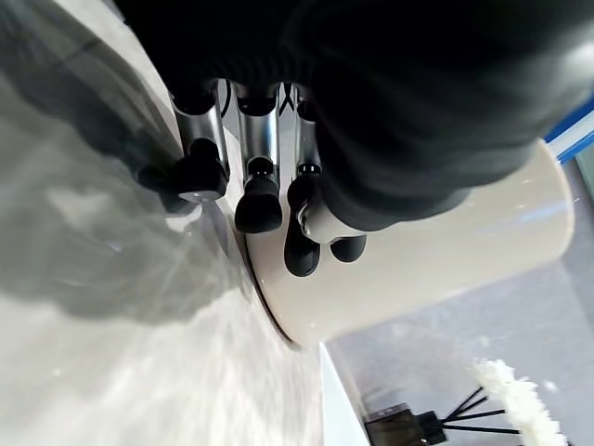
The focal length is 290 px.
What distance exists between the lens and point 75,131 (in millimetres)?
70

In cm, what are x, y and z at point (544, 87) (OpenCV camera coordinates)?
(3.4, -2.1, 4.1)

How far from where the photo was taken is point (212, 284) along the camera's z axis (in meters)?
0.111

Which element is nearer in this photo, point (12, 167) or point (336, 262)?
point (12, 167)

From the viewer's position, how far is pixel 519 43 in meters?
0.037

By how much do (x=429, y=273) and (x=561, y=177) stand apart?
0.079 metres

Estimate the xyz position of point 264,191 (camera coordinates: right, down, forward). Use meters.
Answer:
(-0.019, -0.023, 0.139)

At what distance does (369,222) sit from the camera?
0.085 metres

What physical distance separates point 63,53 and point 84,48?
14mm

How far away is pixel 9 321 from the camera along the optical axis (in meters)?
0.041

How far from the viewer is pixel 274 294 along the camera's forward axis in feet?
0.560

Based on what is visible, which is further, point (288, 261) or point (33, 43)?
point (288, 261)

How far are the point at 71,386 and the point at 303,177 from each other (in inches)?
4.31

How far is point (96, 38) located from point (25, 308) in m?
0.099

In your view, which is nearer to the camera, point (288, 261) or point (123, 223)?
point (123, 223)

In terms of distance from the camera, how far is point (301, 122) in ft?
0.413

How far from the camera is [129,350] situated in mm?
60
